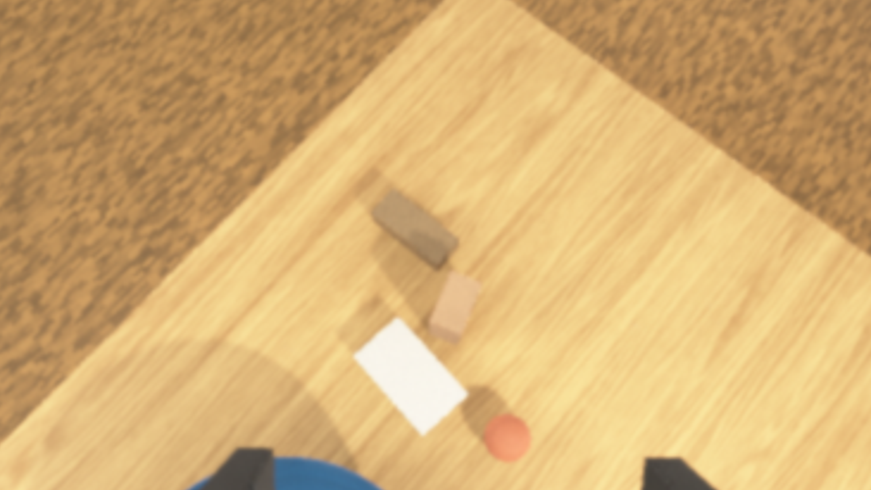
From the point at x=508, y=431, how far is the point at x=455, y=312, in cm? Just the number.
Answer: 9
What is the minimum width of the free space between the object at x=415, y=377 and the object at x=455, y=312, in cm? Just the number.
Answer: 1
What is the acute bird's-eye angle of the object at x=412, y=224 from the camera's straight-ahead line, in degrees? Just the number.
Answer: 53
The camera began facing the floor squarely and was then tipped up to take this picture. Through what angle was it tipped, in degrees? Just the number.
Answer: 18
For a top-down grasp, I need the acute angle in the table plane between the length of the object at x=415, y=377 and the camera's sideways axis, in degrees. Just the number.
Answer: 48
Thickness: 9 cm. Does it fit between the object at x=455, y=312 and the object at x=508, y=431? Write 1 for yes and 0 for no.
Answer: 0
